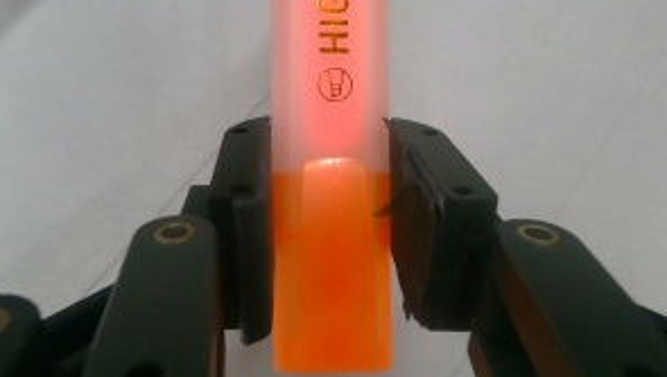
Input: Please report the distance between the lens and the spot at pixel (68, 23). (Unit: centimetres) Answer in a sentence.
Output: The spot at pixel (68, 23) sits 14 centimetres from the camera.
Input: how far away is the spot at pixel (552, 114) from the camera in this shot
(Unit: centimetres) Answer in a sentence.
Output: From where the picture was taken, the spot at pixel (552, 114) is about 16 centimetres away.
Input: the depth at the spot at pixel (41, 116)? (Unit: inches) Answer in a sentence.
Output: Relative to the camera, the spot at pixel (41, 116) sits at a depth of 5 inches.
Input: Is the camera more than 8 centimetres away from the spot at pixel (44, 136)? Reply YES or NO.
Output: YES
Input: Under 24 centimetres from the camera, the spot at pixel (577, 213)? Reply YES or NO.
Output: YES
